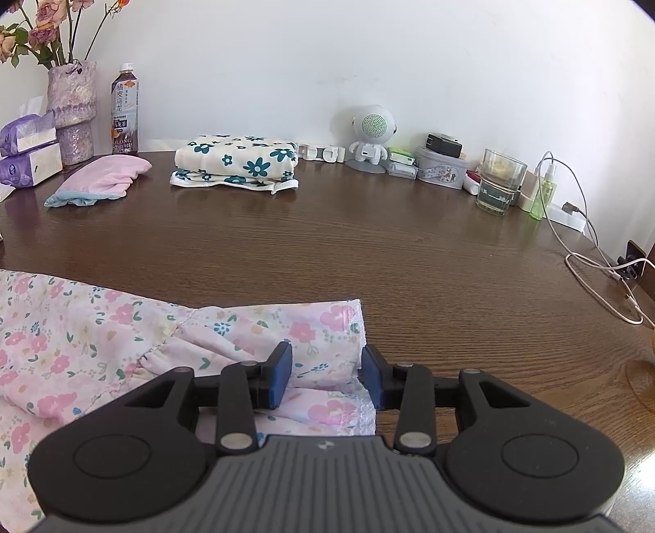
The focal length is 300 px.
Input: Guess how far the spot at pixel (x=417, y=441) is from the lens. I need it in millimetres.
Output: ~55 millimetres.
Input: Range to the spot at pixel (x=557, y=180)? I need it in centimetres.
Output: ~59.4 centimetres.
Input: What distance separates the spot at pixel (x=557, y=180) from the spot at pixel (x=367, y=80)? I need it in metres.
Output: ~0.538 metres.
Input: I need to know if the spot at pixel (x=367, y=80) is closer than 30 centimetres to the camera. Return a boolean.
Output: False
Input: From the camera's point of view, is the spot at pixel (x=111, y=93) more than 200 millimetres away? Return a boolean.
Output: True
